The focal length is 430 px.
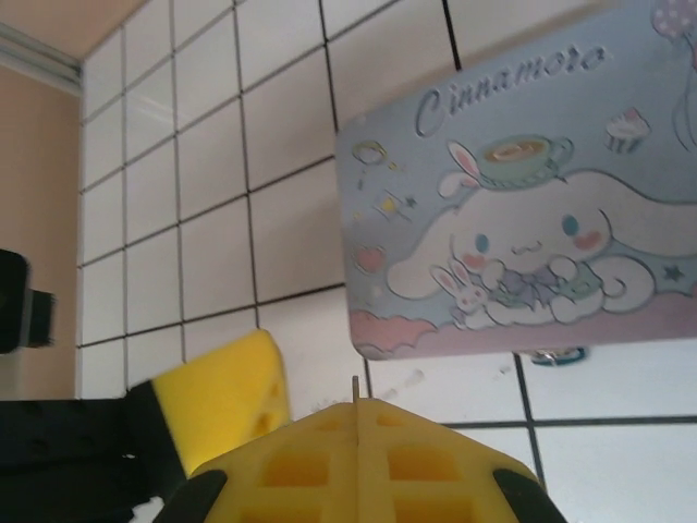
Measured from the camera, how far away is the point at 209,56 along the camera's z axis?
0.438m

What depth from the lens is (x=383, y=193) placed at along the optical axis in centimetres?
21.5

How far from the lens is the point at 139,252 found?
0.467 m

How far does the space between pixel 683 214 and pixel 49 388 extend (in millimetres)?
633

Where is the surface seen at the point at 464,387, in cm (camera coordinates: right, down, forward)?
(6.9, 7.2, 25.6)

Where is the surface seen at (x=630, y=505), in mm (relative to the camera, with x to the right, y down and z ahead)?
(136, 115, 205)

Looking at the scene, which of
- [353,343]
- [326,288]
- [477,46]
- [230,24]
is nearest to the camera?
[353,343]

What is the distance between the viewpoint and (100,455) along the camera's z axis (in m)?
0.156

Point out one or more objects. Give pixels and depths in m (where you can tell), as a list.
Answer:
- key (355,389)
- white tiled floor (283,241): 0.351 m
- padlock (552,356)
- pastel blue cartoon tin (512,207): 0.180 m

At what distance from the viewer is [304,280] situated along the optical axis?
0.334m

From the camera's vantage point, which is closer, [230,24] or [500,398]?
[500,398]

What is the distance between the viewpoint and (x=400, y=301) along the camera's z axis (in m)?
0.204

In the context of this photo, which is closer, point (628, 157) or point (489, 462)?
point (489, 462)

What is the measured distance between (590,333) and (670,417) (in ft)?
0.289

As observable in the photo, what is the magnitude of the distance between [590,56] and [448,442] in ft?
0.554

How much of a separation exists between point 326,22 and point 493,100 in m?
0.224

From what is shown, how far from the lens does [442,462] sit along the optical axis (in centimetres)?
7.0

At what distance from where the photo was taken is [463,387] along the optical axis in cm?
25.7
